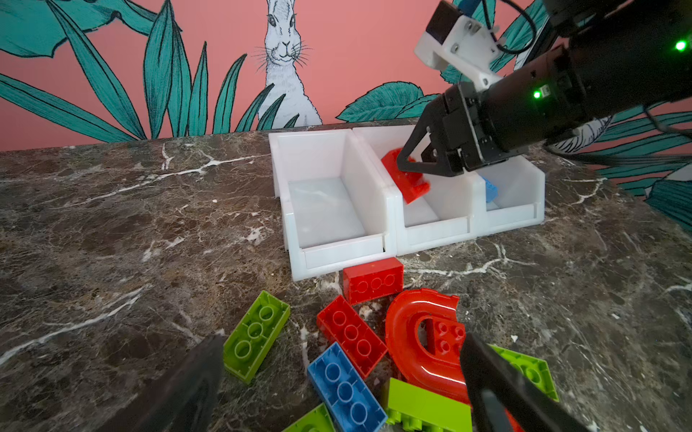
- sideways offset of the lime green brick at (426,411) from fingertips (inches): 3 to the right
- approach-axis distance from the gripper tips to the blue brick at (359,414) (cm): 4
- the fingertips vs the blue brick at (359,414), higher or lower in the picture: higher
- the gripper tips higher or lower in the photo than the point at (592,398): higher
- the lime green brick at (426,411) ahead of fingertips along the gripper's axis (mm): 38
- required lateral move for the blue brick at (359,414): right
